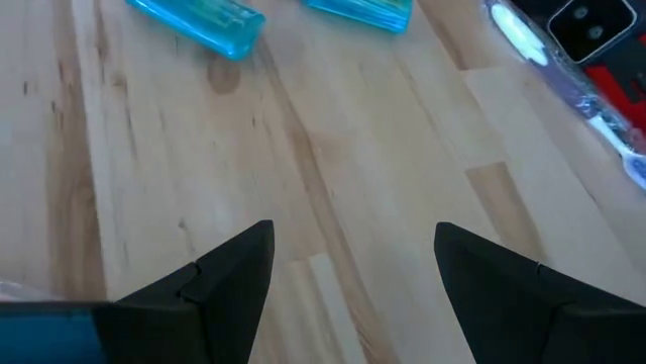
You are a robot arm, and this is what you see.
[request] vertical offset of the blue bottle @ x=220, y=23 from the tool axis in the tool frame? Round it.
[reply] 8 cm up
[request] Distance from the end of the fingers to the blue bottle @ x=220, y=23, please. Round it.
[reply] 13 cm
